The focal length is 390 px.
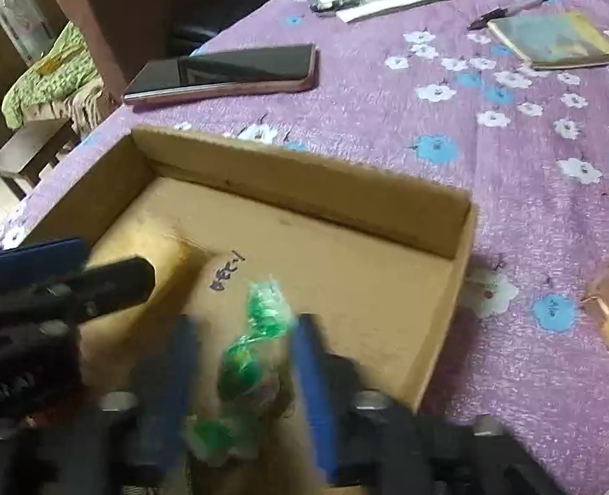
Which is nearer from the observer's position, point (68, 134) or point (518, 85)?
point (518, 85)

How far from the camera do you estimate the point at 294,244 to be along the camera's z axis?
0.19 m

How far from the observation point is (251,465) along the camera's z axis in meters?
0.13

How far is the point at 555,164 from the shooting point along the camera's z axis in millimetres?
180

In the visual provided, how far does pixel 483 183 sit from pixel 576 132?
0.09 metres

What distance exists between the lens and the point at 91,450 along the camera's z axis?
6.0 centimetres

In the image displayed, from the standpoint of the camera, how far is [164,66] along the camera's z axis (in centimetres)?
31.0

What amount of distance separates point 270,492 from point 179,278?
112 mm

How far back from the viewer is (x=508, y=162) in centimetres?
18.9

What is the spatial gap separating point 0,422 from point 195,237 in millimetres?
149

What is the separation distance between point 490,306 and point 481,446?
0.09 m

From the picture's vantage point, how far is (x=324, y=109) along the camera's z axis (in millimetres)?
250

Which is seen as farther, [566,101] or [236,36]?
[236,36]

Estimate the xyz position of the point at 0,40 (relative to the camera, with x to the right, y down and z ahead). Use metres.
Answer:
(-2.189, -1.528, 1.934)

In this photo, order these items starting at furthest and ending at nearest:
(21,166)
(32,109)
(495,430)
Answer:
(32,109) → (21,166) → (495,430)

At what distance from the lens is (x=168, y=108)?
0.29 m

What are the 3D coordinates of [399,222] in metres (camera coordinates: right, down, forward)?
(0.041, -0.010, 0.163)

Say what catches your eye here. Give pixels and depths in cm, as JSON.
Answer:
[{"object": "green wrapped candy", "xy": [254, 341], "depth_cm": 13.6}]
